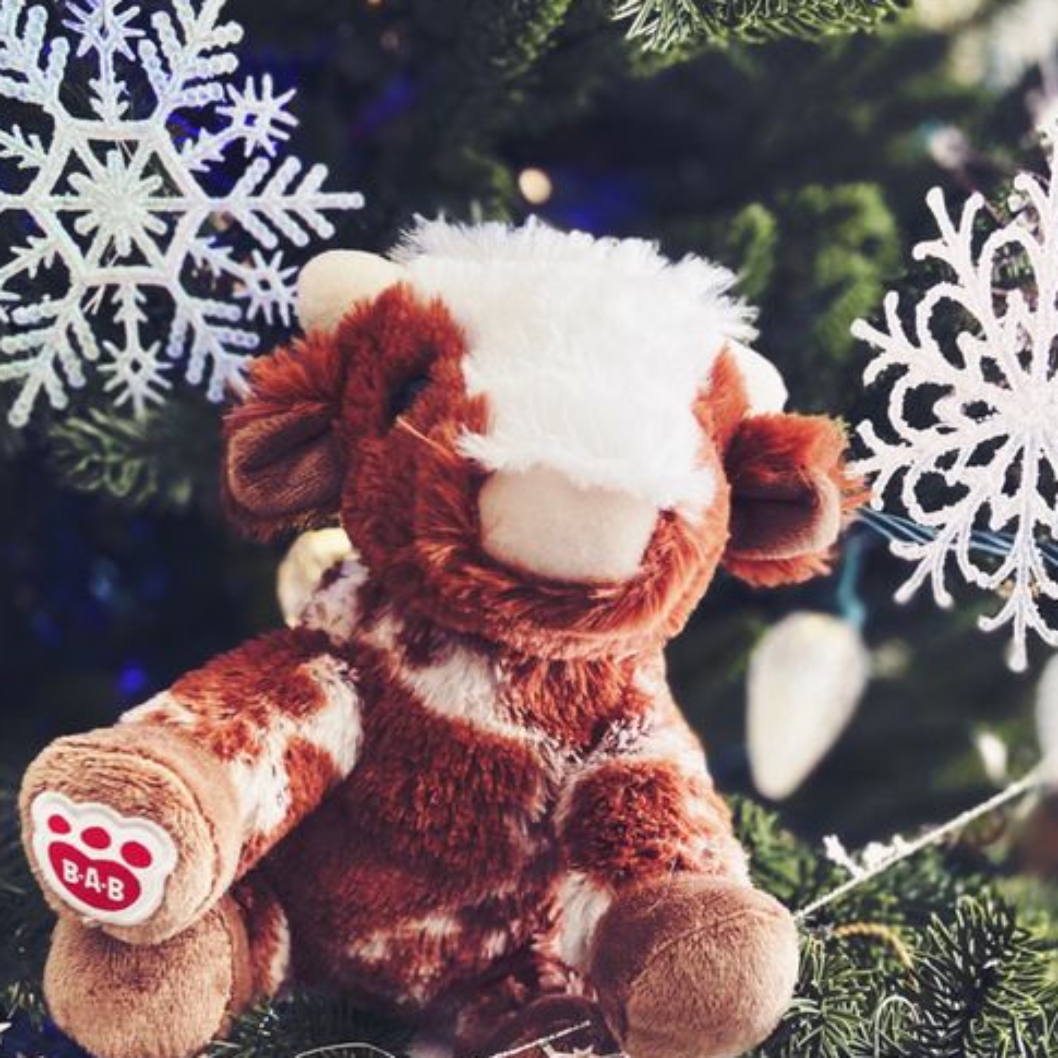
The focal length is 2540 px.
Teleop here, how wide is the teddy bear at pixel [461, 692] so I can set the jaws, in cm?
15.0 cm
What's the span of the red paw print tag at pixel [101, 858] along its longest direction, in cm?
2.7 cm
